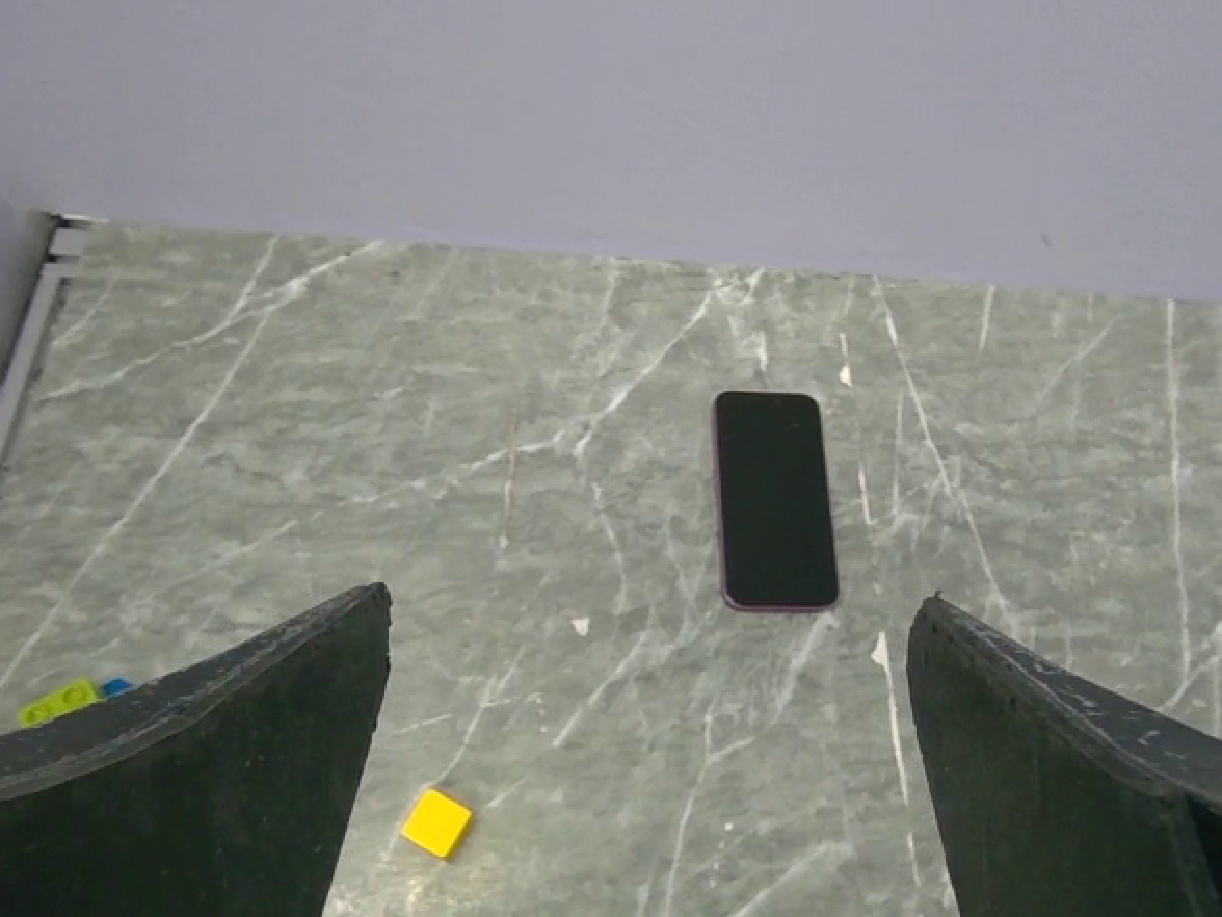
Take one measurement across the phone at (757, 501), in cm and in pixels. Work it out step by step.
Real span: about 6.9 cm
Endpoints: (719, 504), (827, 497)
Span in the image = sqrt((827 - 719)^2 + (504 - 497)^2) = 108 px
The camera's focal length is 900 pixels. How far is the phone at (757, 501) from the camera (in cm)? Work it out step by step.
Distance from the camera = focal length * real span / span in the image = 900 * 6.9 / 108 = 57.5 cm
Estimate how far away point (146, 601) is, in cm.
48.3
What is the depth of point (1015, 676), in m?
0.104
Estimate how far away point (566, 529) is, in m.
0.537
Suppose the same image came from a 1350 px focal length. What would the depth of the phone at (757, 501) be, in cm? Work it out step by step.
Distance from the camera = focal length * real span / span in the image = 1350 * 6.9 / 108 = 86.2 cm
